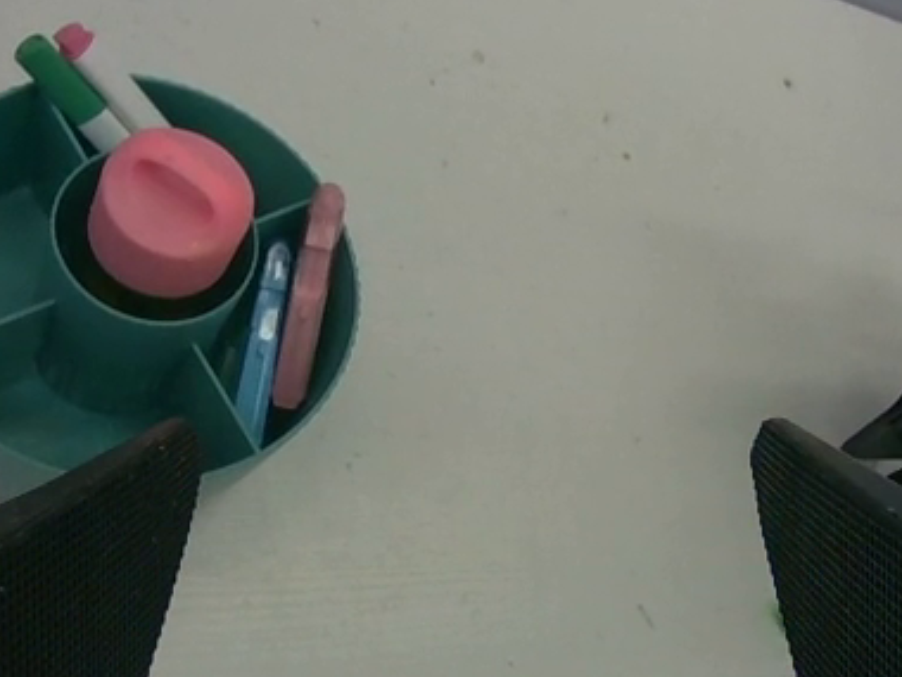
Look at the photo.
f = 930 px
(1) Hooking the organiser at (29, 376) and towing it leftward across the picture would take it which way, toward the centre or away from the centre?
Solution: away from the centre
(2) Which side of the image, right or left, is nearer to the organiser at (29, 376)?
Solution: left
